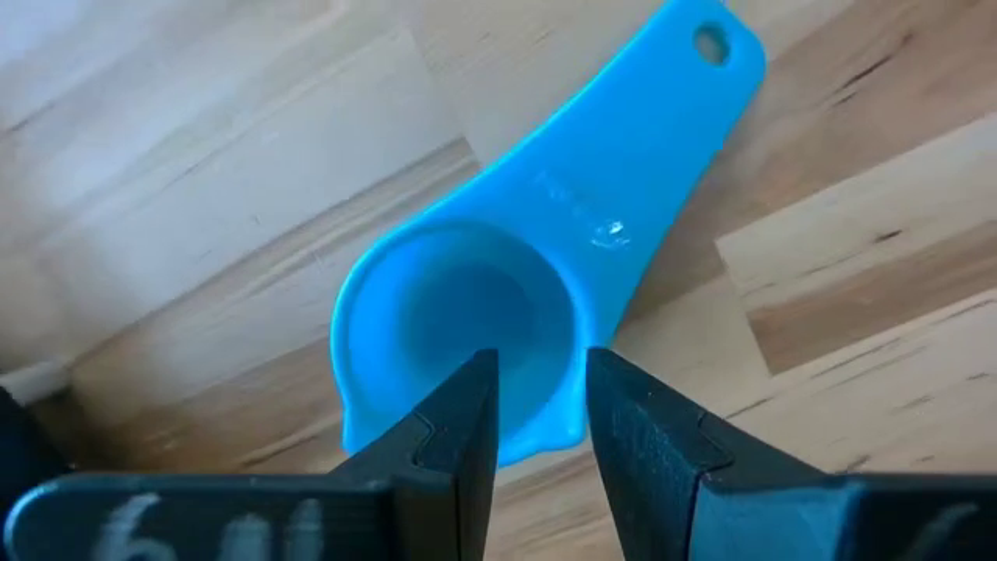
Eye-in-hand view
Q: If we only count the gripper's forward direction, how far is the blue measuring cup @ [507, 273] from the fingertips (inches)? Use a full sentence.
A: Measured along the approach axis, the fingertips are short of the blue measuring cup @ [507, 273] by 1.2 in.
